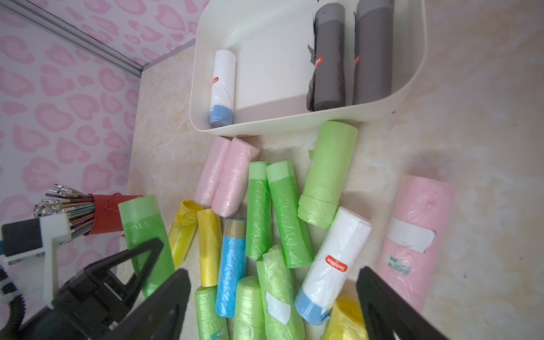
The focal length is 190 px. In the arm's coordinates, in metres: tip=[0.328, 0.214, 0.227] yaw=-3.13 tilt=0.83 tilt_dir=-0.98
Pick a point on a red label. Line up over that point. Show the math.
Red label: pixel (335, 263)
Spot straight below the gripper: (340, 239)
Offset right in the picture ≈ -0.007 m
Offset up in the picture ≈ -0.028 m
Picture right, in the arm's axes = (cos(yaw), sin(yaw)) = (cos(-3.13), sin(-3.13)) = (-1.000, -0.012)
Picture up, in the arm's axes = (-sin(yaw), cos(yaw)) = (0.012, -1.000)
Move = offset right * picture right + offset up * picture up = -0.007 * (-1.000, -0.012) + (-0.028) * (0.012, -1.000) = (0.007, 0.028) m
New position = tip + move = (0.328, 0.214) + (0.007, 0.028) = (0.335, 0.242) m
Length of the move = sqrt(0.007^2 + 0.028^2) = 0.029 m
Lined up before the move (within 0.02 m)? 0.029 >= 0.02, so no
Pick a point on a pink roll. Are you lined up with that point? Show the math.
Pink roll: pixel (424, 204)
Spot straight below the gripper: (340, 239)
Offset right in the picture ≈ 0.087 m
Offset up in the picture ≈ 0.040 m
Picture right, in the arm's axes = (cos(yaw), sin(yaw)) = (cos(-3.13), sin(-3.13)) = (-1.000, -0.012)
Picture up, in the arm's axes = (-sin(yaw), cos(yaw)) = (0.012, -1.000)
Move = offset right * picture right + offset up * picture up = 0.087 * (-1.000, -0.012) + 0.040 * (0.012, -1.000) = (-0.087, -0.041) m
New position = tip + move = (0.328, 0.214) + (-0.087, -0.041) = (0.241, 0.173) m
Length of the move = sqrt((-0.087)^2 + (-0.041)^2) = 0.096 m
Lined up (within 0.02 m)? 0.096 >= 0.02, so no
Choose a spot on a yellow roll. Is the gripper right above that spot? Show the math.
Yellow roll: pixel (210, 235)
Spot straight below the gripper: (340, 239)
Offset right in the picture ≈ -0.229 m
Offset up in the picture ≈ -0.010 m (as if seen from straight overhead; perspective puts the point's pixel above the landing spot)
Picture right, in the arm's axes = (cos(yaw), sin(yaw)) = (cos(-3.13), sin(-3.13)) = (-1.000, -0.012)
Picture up, in the arm's axes = (-sin(yaw), cos(yaw)) = (0.012, -1.000)
Move = offset right * picture right + offset up * picture up = -0.229 * (-1.000, -0.012) + (-0.010) * (0.012, -1.000) = (0.229, 0.013) m
New position = tip + move = (0.328, 0.214) + (0.229, 0.013) = (0.557, 0.227) m
Length of the move = sqrt(0.229^2 + 0.013^2) = 0.229 m
Lined up (within 0.02 m)? 0.229 >= 0.02, so no
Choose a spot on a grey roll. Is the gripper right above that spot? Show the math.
Grey roll: pixel (373, 79)
Spot straight below the gripper: (340, 239)
Offset right in the picture ≈ 0.053 m
Offset up in the picture ≈ 0.184 m
Picture right, in the arm's axes = (cos(yaw), sin(yaw)) = (cos(-3.13), sin(-3.13)) = (-1.000, -0.012)
Picture up, in the arm's axes = (-sin(yaw), cos(yaw)) = (0.012, -1.000)
Move = offset right * picture right + offset up * picture up = 0.053 * (-1.000, -0.012) + 0.184 * (0.012, -1.000) = (-0.051, -0.185) m
New position = tip + move = (0.328, 0.214) + (-0.051, -0.185) = (0.277, 0.029) m
Length of the move = sqrt((-0.051)^2 + (-0.185)^2) = 0.192 m
Lined up (within 0.02 m)? 0.192 >= 0.02, so no
